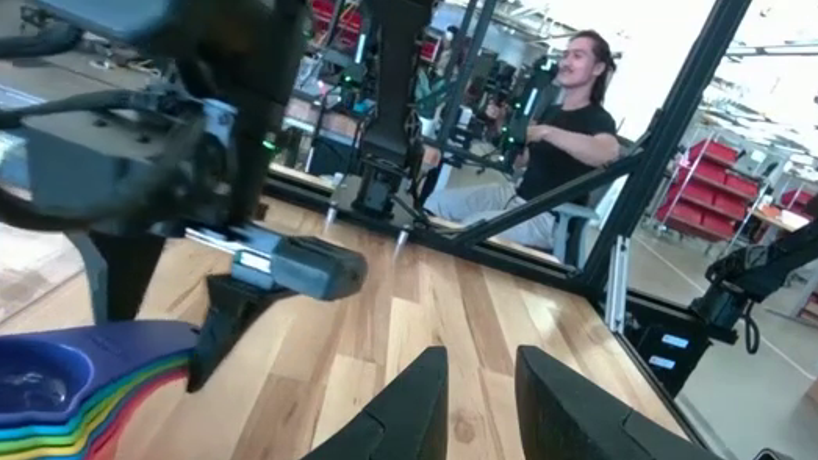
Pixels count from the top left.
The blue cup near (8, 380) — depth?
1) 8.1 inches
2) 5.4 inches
1)

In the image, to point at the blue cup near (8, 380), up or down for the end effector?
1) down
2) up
1)

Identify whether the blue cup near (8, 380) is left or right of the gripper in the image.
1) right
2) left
2)

